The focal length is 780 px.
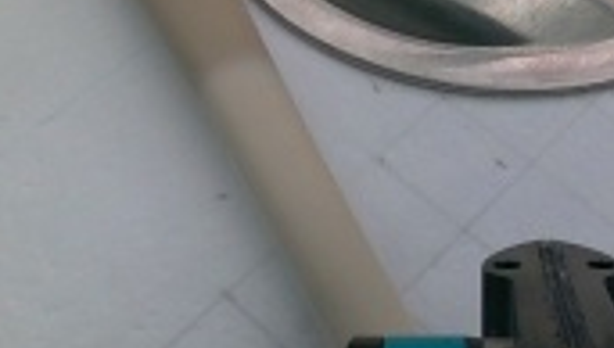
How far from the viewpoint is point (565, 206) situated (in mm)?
146

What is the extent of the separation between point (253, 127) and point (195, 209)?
0.02m

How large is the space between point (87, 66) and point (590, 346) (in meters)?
0.14

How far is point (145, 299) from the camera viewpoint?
0.15 metres

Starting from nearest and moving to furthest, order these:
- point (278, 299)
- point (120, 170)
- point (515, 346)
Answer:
1. point (515, 346)
2. point (278, 299)
3. point (120, 170)

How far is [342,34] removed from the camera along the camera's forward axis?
17.3cm

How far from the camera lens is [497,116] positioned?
0.524ft

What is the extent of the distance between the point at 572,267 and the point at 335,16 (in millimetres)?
102

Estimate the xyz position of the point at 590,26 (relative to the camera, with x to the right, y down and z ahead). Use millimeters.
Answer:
(61, -32, 164)

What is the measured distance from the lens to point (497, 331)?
0.09 m

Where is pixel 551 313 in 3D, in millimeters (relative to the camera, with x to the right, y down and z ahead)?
(26, 15, 79)

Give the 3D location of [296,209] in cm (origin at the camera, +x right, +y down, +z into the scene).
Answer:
(-0.2, 0.7, 15.3)

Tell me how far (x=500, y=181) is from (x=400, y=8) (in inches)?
1.81

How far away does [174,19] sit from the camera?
17.4 cm

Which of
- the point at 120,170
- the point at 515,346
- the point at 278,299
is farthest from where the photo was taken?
the point at 120,170

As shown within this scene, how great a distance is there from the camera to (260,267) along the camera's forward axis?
0.15 m

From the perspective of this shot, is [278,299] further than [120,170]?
No

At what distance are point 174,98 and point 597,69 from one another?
8.9cm

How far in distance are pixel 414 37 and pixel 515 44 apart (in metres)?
0.02

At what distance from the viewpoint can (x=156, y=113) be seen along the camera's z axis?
17.4 cm

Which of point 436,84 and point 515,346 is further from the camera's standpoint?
point 436,84

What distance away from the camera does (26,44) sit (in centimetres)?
19.0
